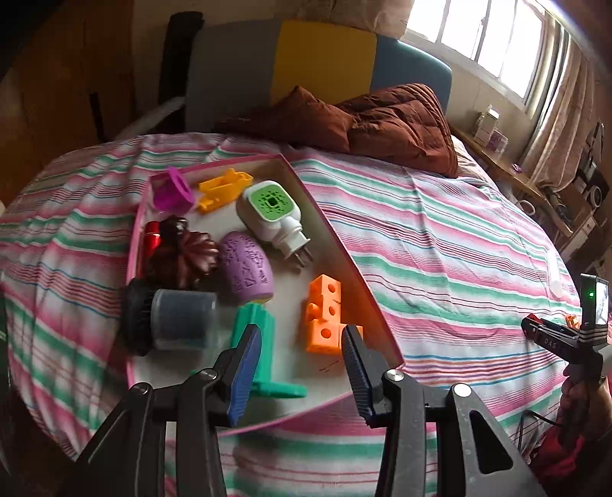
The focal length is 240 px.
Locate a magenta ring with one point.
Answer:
(172, 190)

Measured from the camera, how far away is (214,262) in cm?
17.8

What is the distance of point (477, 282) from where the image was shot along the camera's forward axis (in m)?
0.26

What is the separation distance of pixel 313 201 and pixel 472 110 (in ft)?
4.79

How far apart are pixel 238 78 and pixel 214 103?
0.480ft

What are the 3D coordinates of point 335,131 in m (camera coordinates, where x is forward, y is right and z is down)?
(0.361, 0.061, -0.237)

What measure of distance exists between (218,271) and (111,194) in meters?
0.27

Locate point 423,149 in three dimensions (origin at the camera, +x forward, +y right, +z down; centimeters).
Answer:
(39.1, 25.0, -24.0)

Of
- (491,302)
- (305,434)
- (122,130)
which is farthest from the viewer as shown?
(122,130)

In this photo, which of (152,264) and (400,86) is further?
(400,86)

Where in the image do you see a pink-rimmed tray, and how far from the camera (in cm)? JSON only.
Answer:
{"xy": [342, 254], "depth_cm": 20.6}

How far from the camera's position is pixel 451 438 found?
4.6 centimetres

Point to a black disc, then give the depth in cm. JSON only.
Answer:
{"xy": [137, 317], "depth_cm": 12.0}

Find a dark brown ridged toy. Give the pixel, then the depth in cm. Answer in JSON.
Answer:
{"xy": [187, 258], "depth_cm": 16.7}

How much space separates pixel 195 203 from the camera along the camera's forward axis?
0.854ft

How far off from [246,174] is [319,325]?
0.691ft

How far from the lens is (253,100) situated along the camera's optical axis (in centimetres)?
75.1

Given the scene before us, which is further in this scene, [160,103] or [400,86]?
[160,103]

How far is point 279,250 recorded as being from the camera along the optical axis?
0.754ft

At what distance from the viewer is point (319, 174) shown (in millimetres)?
326

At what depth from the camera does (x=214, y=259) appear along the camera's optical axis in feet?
0.59
